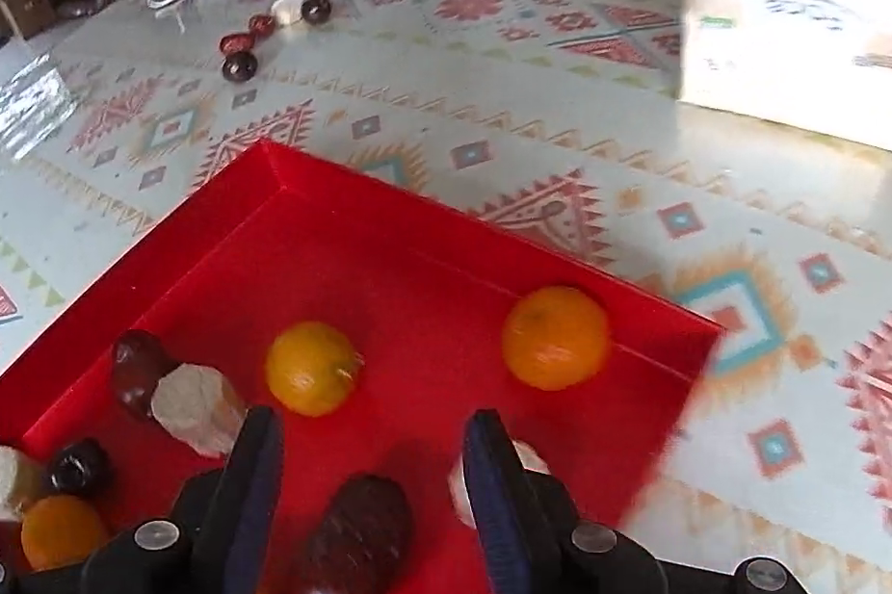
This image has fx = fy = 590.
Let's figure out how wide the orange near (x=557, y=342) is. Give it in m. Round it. For the orange near (x=557, y=342), the width is 0.04 m.
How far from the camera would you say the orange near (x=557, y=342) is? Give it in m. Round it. The depth of the orange near (x=557, y=342) is 0.19 m.
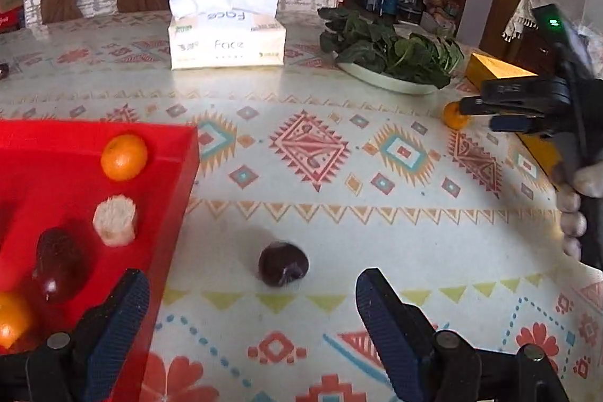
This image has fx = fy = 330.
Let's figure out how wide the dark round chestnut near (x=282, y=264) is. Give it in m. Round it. For the dark round chestnut near (x=282, y=264), the width is 0.03 m.
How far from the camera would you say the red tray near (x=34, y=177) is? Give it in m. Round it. The depth of the red tray near (x=34, y=177) is 0.24 m.
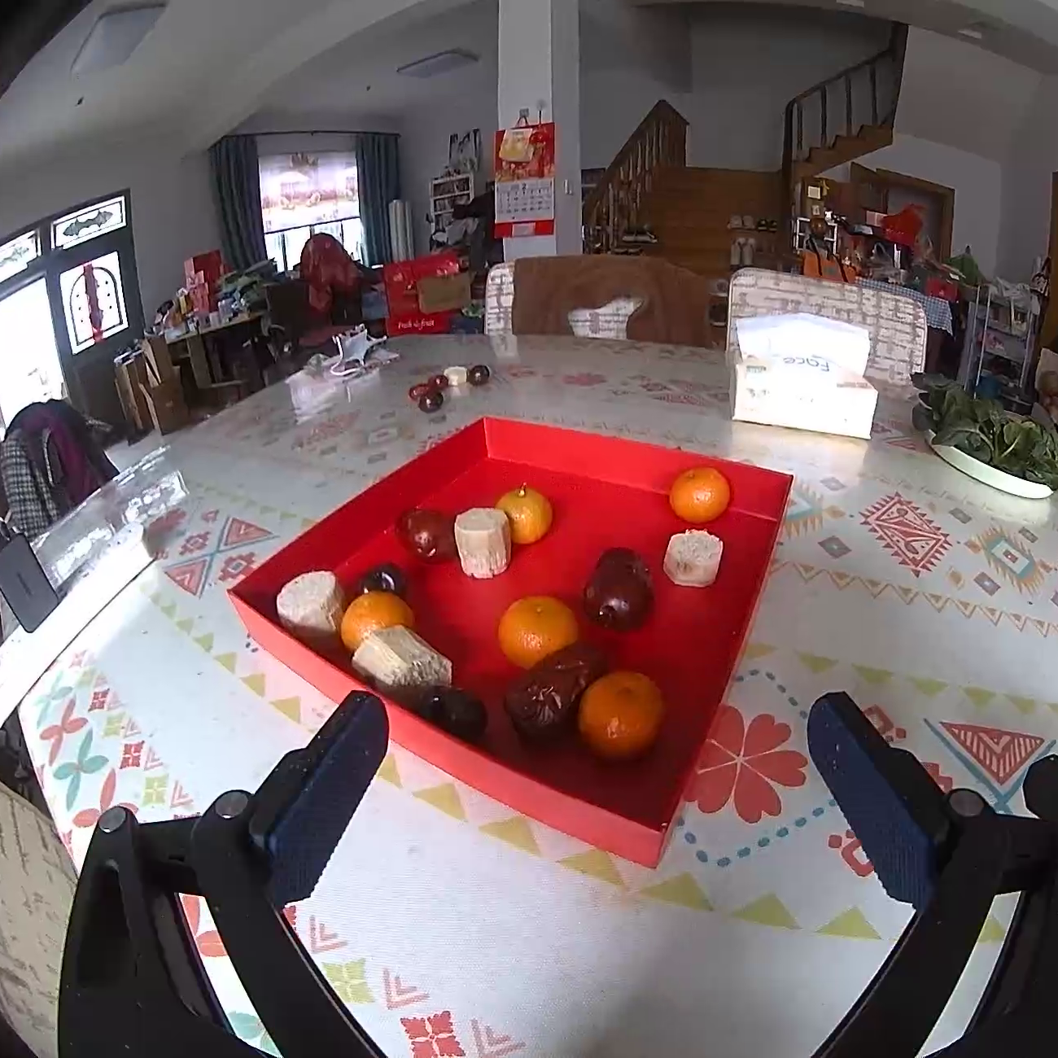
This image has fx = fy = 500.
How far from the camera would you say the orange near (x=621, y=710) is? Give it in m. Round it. The depth of the orange near (x=621, y=710) is 0.17 m.
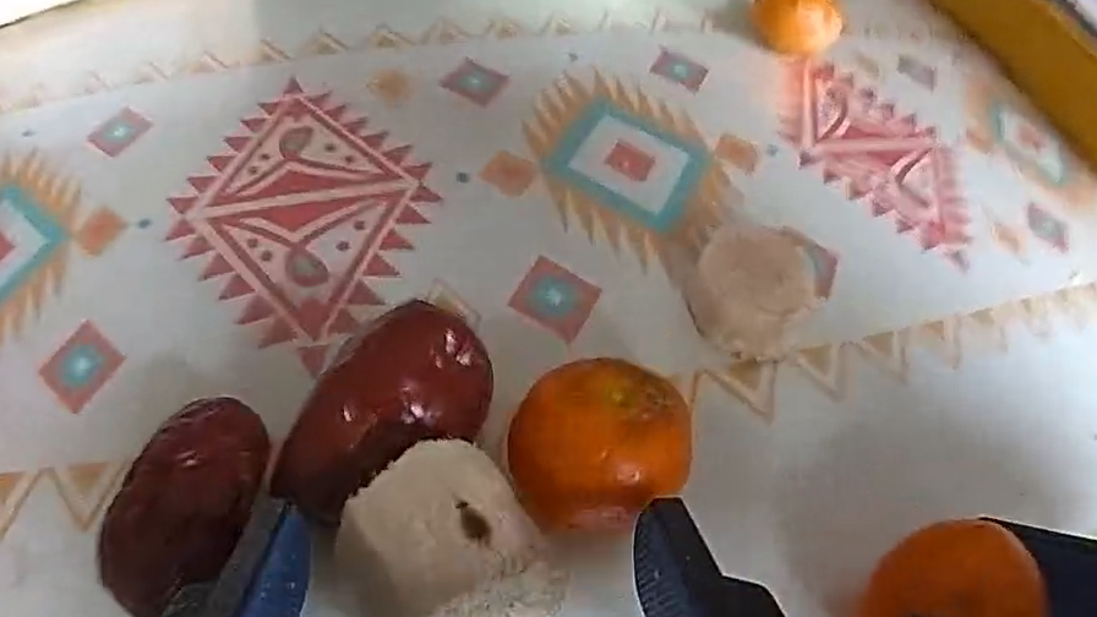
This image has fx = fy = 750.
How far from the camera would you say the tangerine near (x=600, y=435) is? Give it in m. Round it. The depth of the tangerine near (x=600, y=435) is 0.12 m.
